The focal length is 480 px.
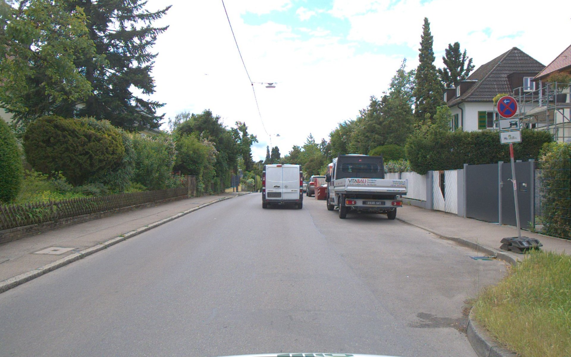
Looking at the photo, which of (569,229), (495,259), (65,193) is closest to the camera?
(495,259)

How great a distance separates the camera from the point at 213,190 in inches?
1558

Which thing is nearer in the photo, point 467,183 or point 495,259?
point 495,259

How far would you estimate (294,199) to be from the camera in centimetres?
2067

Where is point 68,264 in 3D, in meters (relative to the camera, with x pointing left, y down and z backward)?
(3.85, 1.47, -8.36)

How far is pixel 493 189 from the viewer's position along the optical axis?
1399 centimetres

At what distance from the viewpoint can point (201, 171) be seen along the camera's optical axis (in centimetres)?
3313

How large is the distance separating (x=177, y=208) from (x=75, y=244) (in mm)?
10272

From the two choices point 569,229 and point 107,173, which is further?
point 107,173

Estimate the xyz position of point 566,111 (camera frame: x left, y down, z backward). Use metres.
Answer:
(-15.98, -3.54, -27.75)

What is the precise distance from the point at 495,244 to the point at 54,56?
1460 cm

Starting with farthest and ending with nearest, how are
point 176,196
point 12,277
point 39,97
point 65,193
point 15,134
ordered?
point 39,97 → point 176,196 → point 65,193 → point 15,134 → point 12,277

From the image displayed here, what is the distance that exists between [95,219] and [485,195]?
11775 millimetres

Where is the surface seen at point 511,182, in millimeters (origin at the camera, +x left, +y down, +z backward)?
(-5954, 174, -12891)

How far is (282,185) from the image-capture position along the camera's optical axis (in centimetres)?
2078

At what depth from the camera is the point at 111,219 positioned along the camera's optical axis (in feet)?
48.1

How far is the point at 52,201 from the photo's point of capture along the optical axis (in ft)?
44.3

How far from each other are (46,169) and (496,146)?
17247mm

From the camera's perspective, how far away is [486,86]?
37280 mm

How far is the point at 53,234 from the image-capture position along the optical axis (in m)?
11.2

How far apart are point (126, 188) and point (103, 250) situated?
30.4 ft

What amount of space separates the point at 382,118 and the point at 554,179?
21.9 metres

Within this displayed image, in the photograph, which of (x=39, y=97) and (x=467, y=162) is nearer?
(x=467, y=162)
